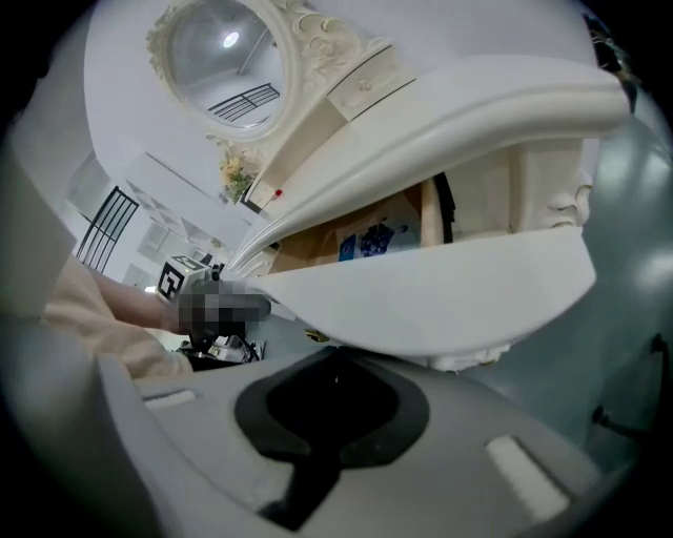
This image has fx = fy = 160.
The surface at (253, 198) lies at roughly 64.1 centimeters from the camera.
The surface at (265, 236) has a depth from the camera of 25.2 centimeters.
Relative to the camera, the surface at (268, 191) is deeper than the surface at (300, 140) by 19.4 centimeters.
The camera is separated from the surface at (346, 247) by 28.8 centimeters.
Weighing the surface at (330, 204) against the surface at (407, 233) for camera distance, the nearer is the surface at (330, 204).
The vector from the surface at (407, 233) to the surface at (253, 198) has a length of 70.0 centimeters.
